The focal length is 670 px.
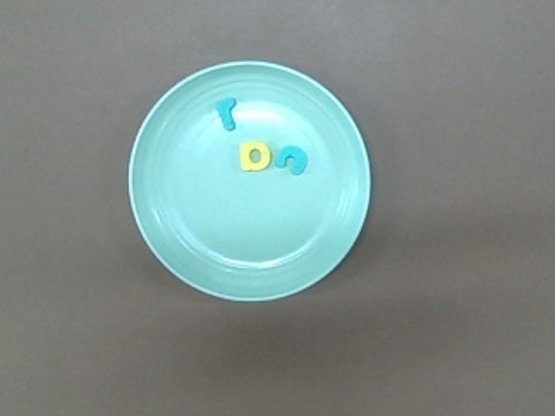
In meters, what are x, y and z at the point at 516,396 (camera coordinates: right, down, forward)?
(0.212, 0.166, 0.585)

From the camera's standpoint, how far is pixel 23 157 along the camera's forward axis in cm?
58.0

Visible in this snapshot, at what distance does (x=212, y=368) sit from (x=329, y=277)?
0.436ft

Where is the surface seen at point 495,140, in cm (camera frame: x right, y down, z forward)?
(18.4, -5.7, 55.4)

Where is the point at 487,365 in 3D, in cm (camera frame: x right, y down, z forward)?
(18.5, 13.8, 58.3)

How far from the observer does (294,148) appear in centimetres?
55.6

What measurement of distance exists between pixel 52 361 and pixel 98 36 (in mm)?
290

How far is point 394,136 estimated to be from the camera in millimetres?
558

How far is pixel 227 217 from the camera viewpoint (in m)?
0.570

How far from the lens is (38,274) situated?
0.595 metres

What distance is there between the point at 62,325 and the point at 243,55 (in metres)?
0.287

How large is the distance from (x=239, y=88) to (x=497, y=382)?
340 millimetres

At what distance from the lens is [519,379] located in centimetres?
58.3

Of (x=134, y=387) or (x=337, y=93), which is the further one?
(x=134, y=387)

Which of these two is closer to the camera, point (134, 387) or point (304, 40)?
point (304, 40)

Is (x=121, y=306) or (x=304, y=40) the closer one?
(x=304, y=40)

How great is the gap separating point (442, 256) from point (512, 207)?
7.3 cm

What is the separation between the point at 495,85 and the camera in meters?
0.547

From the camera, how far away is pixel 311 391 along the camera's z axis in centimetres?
59.5

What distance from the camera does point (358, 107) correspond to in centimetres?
55.7

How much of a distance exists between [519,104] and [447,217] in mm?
112
